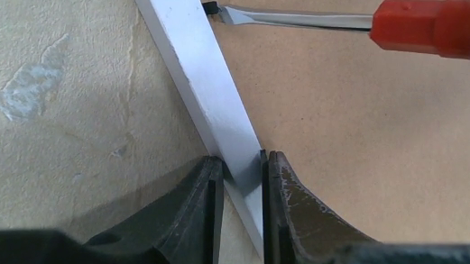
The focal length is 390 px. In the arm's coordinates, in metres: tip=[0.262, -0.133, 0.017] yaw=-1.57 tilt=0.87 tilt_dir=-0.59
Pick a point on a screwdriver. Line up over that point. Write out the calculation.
Screwdriver: pixel (418, 27)
Spot straight below the gripper: (239, 158)
Offset right in the image: about -0.004 m
Offset up in the image: about 0.048 m
Image right, in the arm's axes = (cos(yaw), sin(yaw)) = (cos(-1.57), sin(-1.57)) = (0.001, -1.000)
Image up, in the arm's axes = (-sin(yaw), cos(yaw)) = (1.000, 0.001)
Move = offset right * image right + offset up * image up = -0.004 * (0.001, -1.000) + 0.048 * (1.000, 0.001) = (0.048, 0.004) m
Goal = tip + move = (0.262, -0.133) + (0.048, 0.004) = (0.310, -0.129) m
Distance to move = sqrt(0.048^2 + 0.004^2) = 0.048 m
Already lined up (within 0.02 m)? 0.048 >= 0.02, so no
